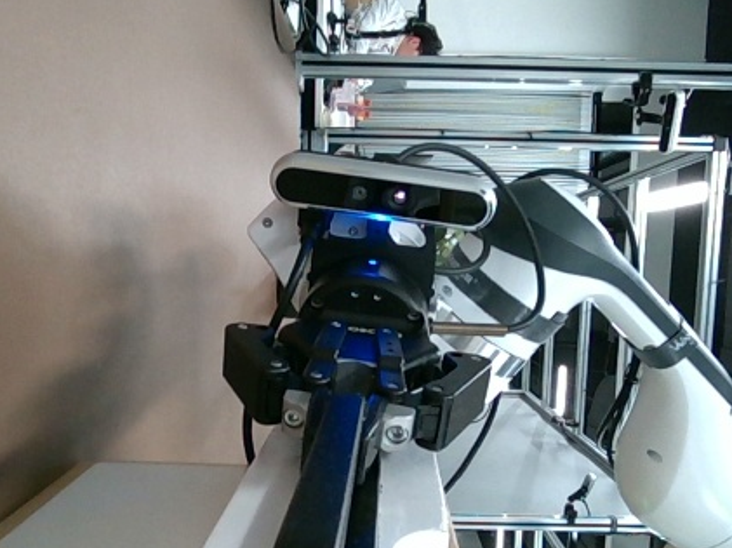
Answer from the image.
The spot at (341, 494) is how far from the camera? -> 5.4 inches
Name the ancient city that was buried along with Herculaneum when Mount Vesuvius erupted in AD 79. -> Pompeii
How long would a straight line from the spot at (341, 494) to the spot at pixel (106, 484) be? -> 9.6 inches
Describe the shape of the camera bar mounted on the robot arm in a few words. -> A long bar with rounded ends
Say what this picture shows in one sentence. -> A white and black robot arm with a black gripper and a camera mounted on it is seen up close, with metal framing behind it and a tan surface to the left.
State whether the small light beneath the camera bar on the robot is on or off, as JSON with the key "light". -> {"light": "on"}
